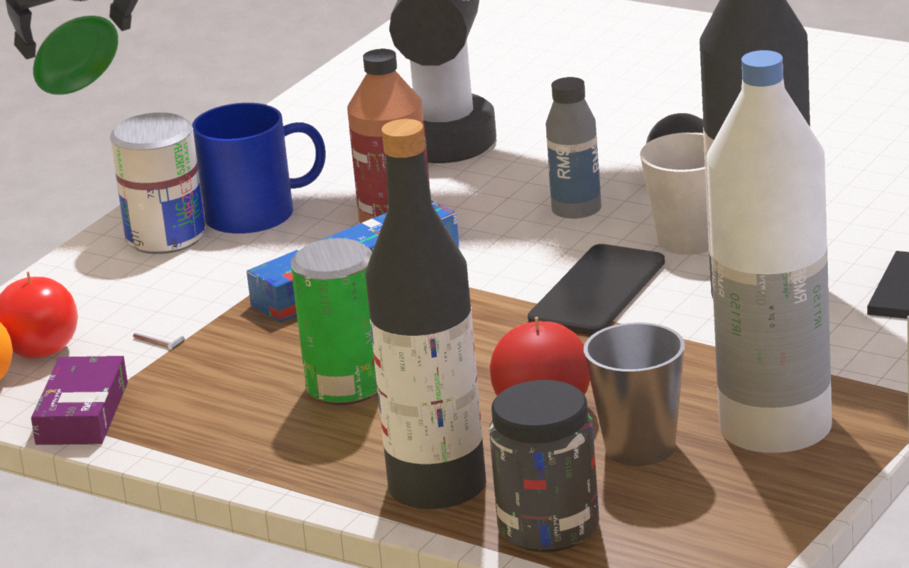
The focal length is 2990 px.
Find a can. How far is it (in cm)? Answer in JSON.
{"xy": [158, 182], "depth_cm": 265.6}
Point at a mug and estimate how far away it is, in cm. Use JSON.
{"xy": [248, 166], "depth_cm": 268.6}
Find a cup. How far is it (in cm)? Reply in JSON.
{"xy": [636, 390], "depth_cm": 225.7}
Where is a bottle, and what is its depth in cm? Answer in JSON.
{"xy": [770, 268], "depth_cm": 222.6}
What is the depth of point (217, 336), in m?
2.54
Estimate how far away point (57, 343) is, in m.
2.51
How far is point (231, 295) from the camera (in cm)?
261.0
